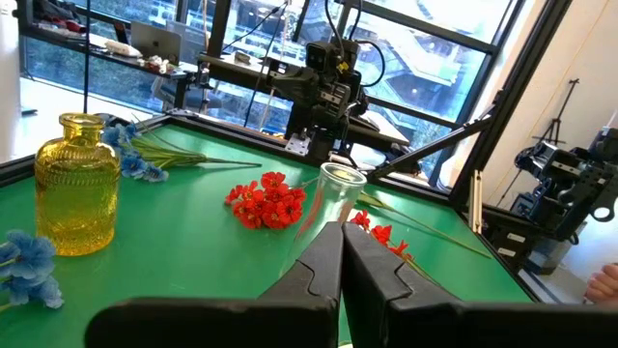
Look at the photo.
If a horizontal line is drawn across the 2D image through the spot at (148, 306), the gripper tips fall above it.
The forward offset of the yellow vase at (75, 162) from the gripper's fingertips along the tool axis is 17.1 centimeters.
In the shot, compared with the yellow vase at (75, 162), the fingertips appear lower.
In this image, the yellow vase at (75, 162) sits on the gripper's left.
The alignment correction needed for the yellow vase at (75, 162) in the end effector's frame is 22.4 centimeters left and 2.7 centimeters down.
